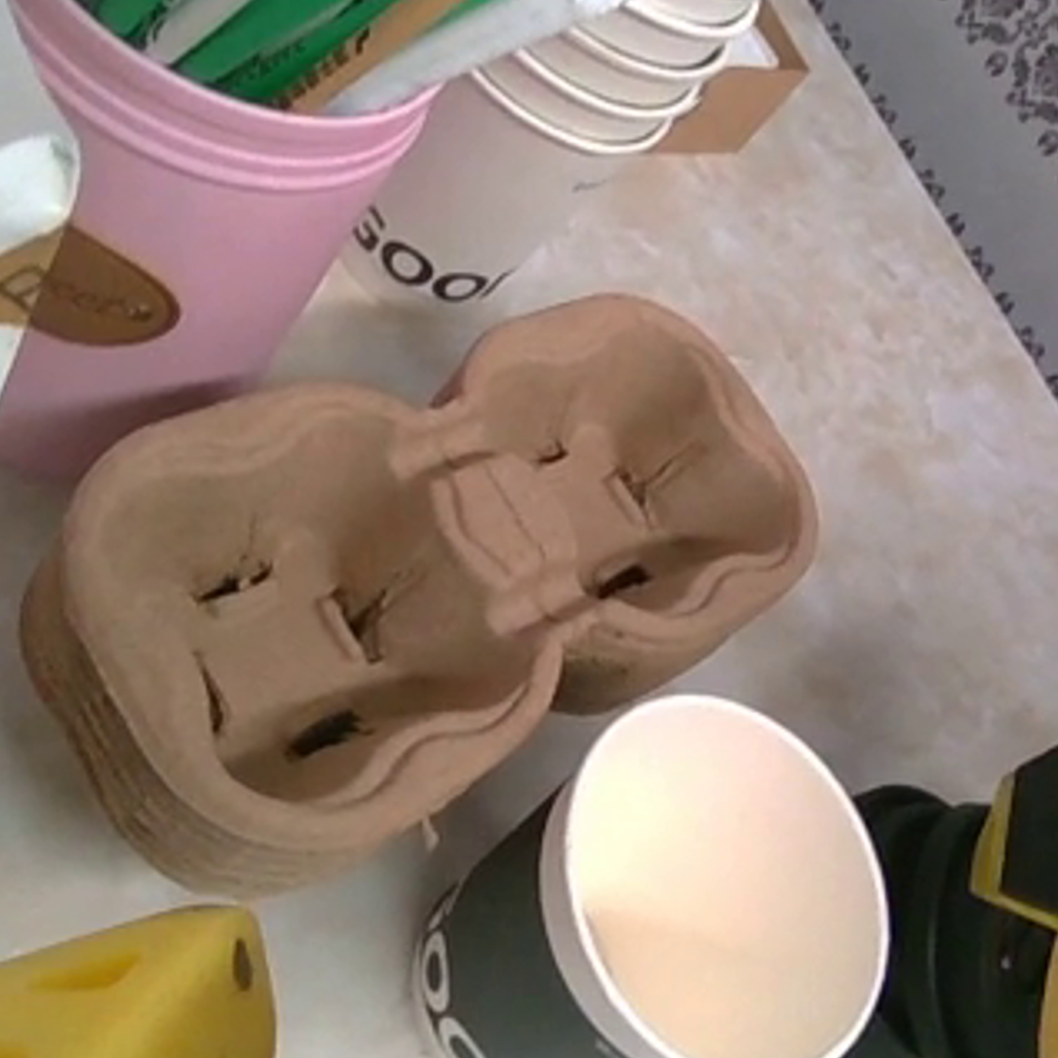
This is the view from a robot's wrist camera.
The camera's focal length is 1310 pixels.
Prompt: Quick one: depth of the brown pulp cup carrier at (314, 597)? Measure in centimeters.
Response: 33.9 centimeters.

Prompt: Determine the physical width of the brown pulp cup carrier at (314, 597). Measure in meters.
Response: 0.102 meters.

